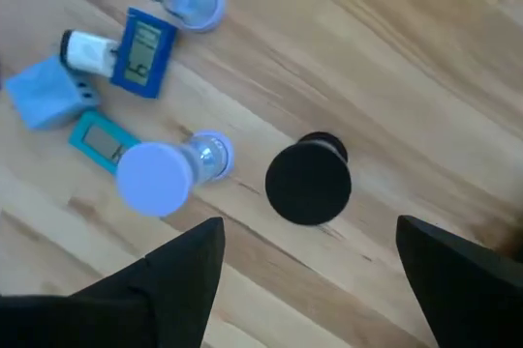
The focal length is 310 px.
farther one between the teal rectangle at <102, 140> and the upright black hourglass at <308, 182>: teal rectangle
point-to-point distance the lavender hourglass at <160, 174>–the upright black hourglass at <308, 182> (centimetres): 8.4
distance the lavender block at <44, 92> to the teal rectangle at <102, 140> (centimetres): 5.6
